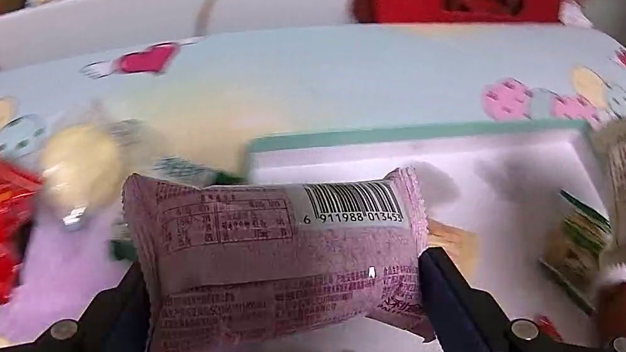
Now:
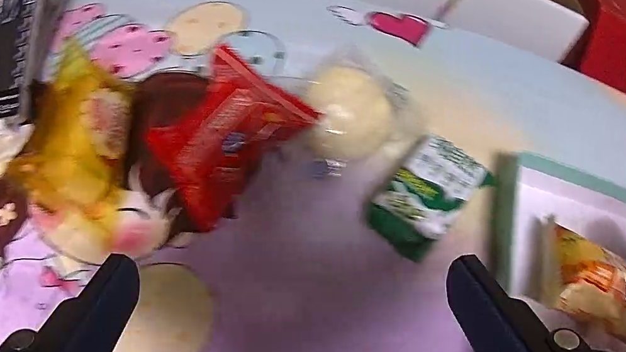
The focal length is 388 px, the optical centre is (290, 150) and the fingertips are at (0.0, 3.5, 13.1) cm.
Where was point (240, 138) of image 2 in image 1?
out of view
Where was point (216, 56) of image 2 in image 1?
out of view
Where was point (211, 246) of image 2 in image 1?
[12, 312]
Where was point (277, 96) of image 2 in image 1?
[12, 175]
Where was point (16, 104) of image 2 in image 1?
out of view
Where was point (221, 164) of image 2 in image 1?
out of view
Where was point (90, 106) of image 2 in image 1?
out of view
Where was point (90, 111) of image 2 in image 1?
out of view
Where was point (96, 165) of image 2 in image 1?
out of view
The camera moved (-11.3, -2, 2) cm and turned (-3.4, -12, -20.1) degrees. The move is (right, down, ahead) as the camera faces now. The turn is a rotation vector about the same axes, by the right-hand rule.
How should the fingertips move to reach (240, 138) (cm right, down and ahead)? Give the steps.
Match in image 1: out of view, so can't triangulate
Estimated depth ≈ 18.6 cm
Right of the camera = (x - centre x) × depth / focal length = (240 - 290) × 18.6 / 388 = -2.4 cm
Down from the camera = (y - centre y) × depth / focal length = (138 - 150) × 18.6 / 388 = -0.6 cm
Offset = (right, down, depth) - fingertips = (-2.4, -0.6, 18.6) - (0.0, 3.5, 13.1) = (-2.4, -4.1, 5.5) cm
Would the fingertips close on that exact spot? no
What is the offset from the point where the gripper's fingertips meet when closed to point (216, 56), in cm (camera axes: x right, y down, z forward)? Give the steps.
Match in image 1: out of view, so can't triangulate
Estimated depth ≈ 21.0 cm
Right of the camera ≈ -4.2 cm
Down from the camera ≈ -5.3 cm
Offset = (right, down, depth) - fingertips = (-4.2, -5.3, 21.0) - (0.0, 3.5, 13.1) = (-4.2, -8.8, 7.9) cm
Would the fingertips close on that exact spot? no
